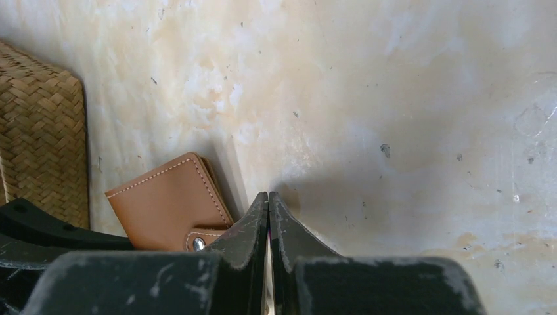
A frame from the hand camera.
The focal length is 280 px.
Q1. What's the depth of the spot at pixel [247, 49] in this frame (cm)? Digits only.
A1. 14.4

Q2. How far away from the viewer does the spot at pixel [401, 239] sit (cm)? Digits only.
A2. 11.8

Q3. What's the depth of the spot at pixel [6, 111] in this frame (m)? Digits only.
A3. 0.211

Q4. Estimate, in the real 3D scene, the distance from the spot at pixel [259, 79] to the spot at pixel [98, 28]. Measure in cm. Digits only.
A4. 16.3

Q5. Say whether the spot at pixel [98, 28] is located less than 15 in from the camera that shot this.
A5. Yep

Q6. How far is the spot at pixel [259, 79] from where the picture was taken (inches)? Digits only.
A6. 5.6

